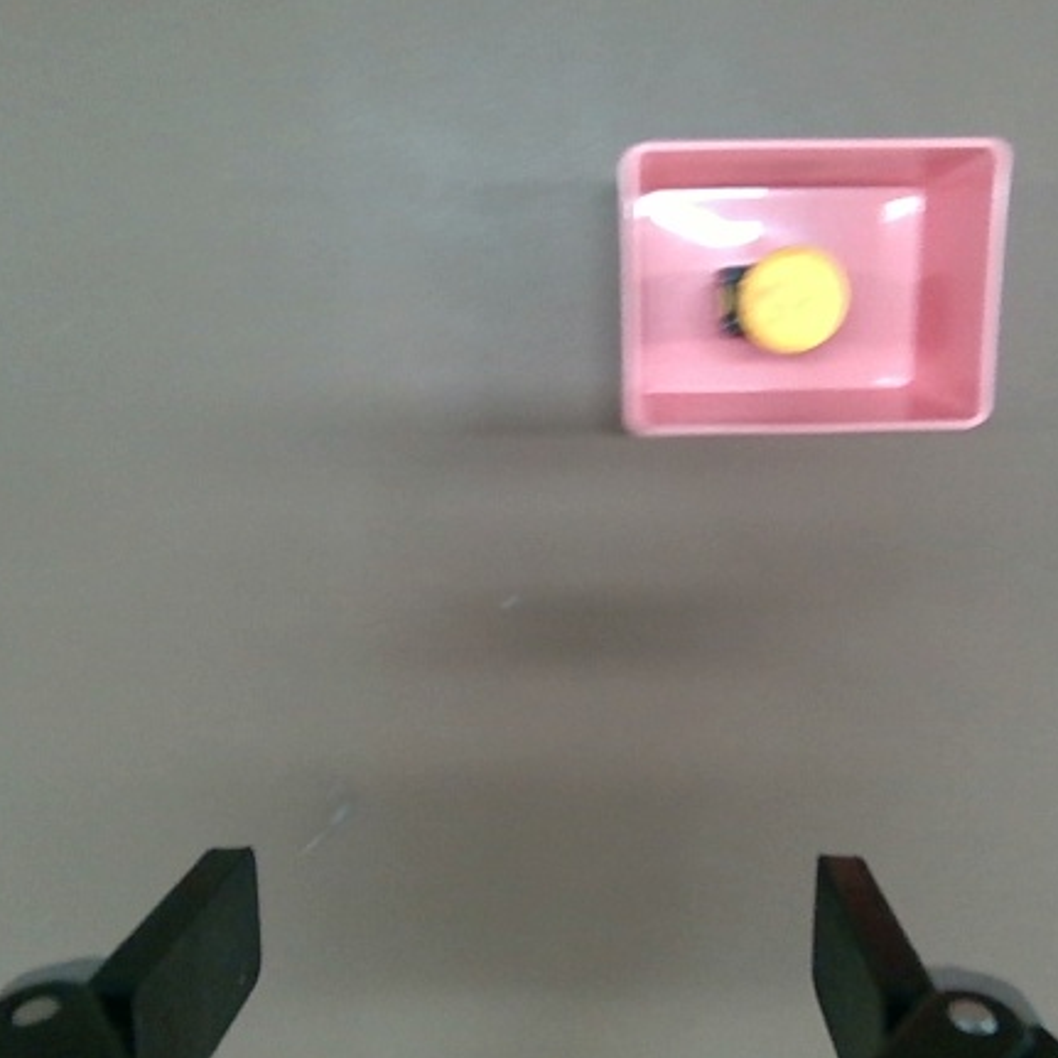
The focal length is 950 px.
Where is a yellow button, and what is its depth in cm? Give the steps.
Pixel: (794, 295)
Edge pixels: (737, 299), (848, 299)
Apparent size = 848 - 737 = 111 px
Physical size: about 4.2 cm
Distance from the camera = focal length * physical size / apparent size = 950 * 4.2 / 111 = 35.9 cm
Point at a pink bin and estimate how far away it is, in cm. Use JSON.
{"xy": [909, 212], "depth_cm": 42.4}
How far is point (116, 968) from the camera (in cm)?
11.5
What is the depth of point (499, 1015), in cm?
52.2
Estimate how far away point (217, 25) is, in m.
0.40
